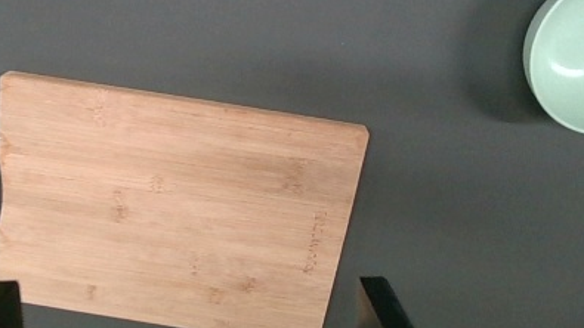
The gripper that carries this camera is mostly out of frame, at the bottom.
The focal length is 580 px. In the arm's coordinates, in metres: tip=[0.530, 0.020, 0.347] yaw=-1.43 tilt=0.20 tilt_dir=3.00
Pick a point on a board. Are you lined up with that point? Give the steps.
Board: pixel (155, 207)
Going straight down, the gripper lands at: (238, 58)
Offset right in the image ≈ -0.078 m
Offset up in the image ≈ -0.140 m
Image right, in the arm's axes = (cos(yaw), sin(yaw)) = (cos(-1.43), sin(-1.43)) = (0.140, -0.990)
Image up, in the arm's axes = (-sin(yaw), cos(yaw)) = (0.990, 0.140)
Move = offset right × image right + offset up × image up = -0.078 × (0.140, -0.990) + (-0.140) × (0.990, 0.140) = (-0.150, 0.058) m
Goal = tip + move = (0.530, 0.020) + (-0.150, 0.058) = (0.380, 0.078) m
Distance to move = √((-0.150)² + 0.058²) = 0.161 m
Lined up (within 0.02 m)? 0.161 ≥ 0.02, so no
